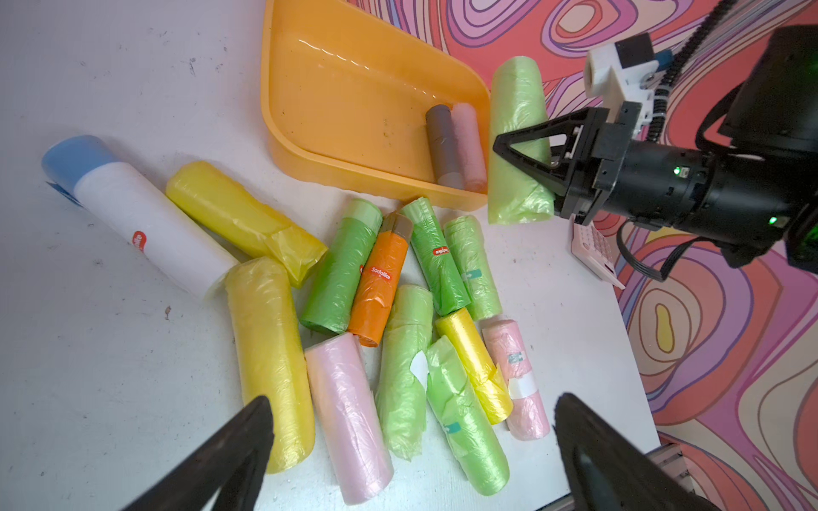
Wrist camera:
> If the box drawn around the green roll at pixel (407,334) is expanded until it covers the long yellow roll at pixel (260,295) too, which vertical edge of the box stays where it was, the left or right one?
right
> Reading this image like a line of Arabic text, which would you reach first, the green roll at pixel (407,334) or the long yellow roll at pixel (260,295)?
the green roll
